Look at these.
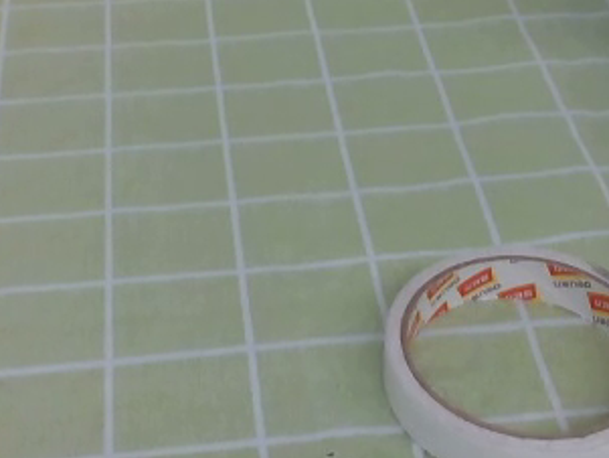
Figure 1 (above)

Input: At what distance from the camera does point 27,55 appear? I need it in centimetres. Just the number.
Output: 60.7
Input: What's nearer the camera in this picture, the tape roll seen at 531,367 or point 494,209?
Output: tape roll seen at 531,367
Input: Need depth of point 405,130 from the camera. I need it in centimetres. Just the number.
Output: 55.7
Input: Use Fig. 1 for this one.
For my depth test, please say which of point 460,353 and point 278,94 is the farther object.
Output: point 278,94
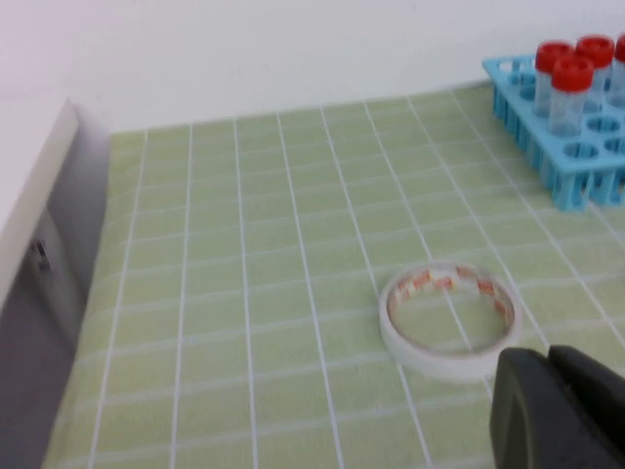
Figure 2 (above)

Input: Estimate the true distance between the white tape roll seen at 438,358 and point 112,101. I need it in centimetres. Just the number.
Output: 50.1
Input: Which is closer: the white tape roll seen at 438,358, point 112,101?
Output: white tape roll seen at 438,358
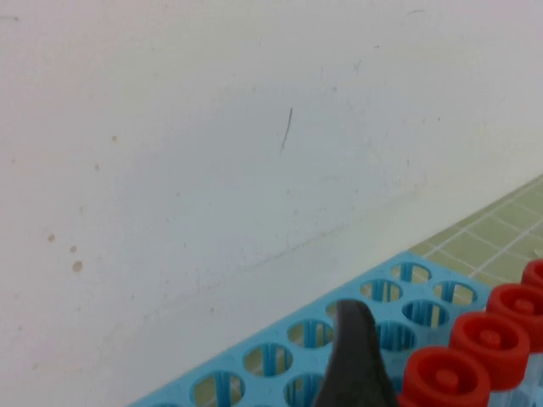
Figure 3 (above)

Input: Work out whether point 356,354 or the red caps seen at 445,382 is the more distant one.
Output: red caps seen at 445,382
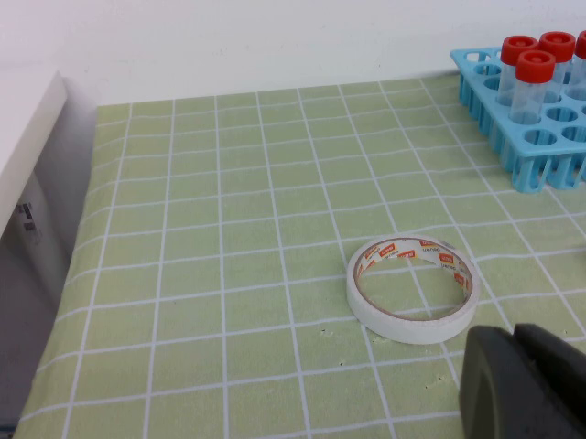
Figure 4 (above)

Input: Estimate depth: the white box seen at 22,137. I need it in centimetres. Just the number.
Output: 54.1
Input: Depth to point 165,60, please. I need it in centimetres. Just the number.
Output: 68.4
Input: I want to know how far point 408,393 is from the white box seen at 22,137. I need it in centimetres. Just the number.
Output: 42.7
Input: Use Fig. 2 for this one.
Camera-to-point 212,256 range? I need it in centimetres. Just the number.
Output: 52.1
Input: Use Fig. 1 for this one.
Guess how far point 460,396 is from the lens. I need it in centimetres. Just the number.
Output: 42.9
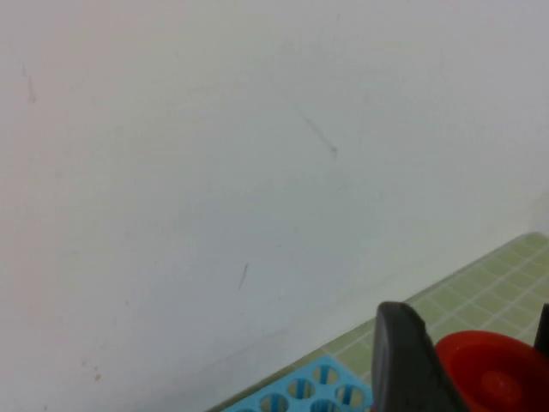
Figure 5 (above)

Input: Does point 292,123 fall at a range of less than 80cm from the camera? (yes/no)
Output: yes
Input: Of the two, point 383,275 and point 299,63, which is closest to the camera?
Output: point 299,63
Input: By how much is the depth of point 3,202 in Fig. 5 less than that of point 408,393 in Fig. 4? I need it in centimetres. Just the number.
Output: 6.0
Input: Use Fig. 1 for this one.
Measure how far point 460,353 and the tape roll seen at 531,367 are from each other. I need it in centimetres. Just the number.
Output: 2.6
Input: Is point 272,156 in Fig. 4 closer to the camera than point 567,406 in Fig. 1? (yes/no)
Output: no
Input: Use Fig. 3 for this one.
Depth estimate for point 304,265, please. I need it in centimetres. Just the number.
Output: 36.1
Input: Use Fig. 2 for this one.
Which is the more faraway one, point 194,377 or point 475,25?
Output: point 475,25
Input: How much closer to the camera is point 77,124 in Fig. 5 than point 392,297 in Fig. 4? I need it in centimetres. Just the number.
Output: 12.0
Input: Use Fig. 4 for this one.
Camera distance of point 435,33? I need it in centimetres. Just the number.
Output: 70.1
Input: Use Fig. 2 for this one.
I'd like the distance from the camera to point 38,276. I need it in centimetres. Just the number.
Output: 70.4
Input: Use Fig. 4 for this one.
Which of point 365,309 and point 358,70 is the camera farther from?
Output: point 358,70
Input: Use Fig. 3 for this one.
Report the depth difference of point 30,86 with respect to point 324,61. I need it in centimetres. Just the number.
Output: -9.9
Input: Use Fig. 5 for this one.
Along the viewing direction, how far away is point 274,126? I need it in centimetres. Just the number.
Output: 40.5
